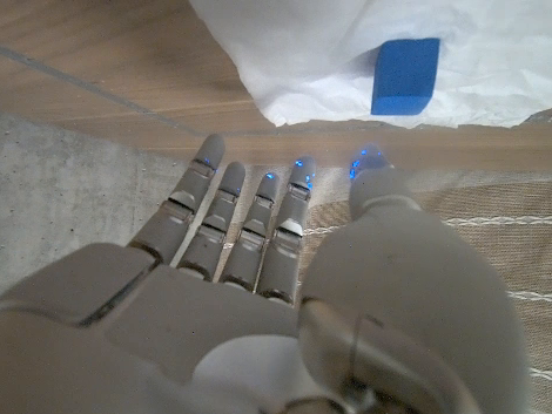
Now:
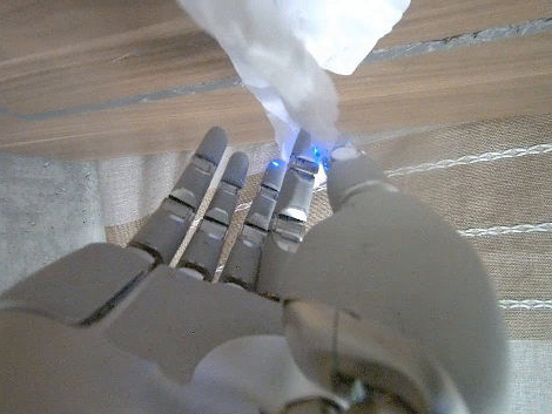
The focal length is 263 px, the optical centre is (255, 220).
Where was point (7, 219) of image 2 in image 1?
[144, 208]
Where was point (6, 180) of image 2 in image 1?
[148, 175]
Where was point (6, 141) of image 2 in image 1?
[161, 146]
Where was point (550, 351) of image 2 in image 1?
out of view
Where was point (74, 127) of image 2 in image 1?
[226, 142]
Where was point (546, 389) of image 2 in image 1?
out of view
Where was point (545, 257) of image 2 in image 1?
out of view
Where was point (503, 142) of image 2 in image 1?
out of view
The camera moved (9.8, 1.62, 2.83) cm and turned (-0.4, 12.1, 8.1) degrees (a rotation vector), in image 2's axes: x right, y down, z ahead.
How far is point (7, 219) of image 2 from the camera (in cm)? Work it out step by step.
Match in image 1: (144, 208)
Lens distortion: small
Corrected for the turn = (144, 208) rotated by (0.4, -12.1, -8.1) degrees = (70, 227)
Disparity in x = 70 - 7 = 63 px
Pixels from centre = 70 - 255 = -185 px
Depth = (focal length × move right - pixels from centre × move ahead) / disparity = (263 × 9.8 - (-185) × 2.83) / 63 = (2577.4 - (-523.55)) / 63 = 3100.95 / 63 = 49.2 cm
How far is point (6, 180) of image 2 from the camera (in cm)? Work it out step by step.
Match in image 1: (148, 175)
Lens distortion: small
Corrected for the turn = (148, 175) rotated by (0.4, -12.1, -8.1) degrees = (70, 189)
Disparity in x = 70 - 6 = 64 px
Pixels from centre = 70 - 255 = -185 px
Depth = (focal length × move right - pixels from centre × move ahead) / disparity = (263 × 9.8 - (-185) × 2.83) / 64 = (2577.4 - (-523.55)) / 64 = 3100.95 / 64 = 48.5 cm
